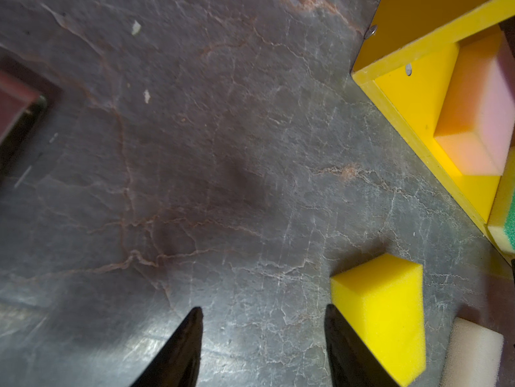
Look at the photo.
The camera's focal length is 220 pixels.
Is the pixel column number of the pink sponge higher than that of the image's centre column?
Yes.

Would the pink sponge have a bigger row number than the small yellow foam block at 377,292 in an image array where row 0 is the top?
No.

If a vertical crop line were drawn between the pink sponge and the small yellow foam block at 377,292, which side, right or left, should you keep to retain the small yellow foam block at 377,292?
Left.

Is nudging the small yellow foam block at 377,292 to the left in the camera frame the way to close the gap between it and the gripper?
Yes.

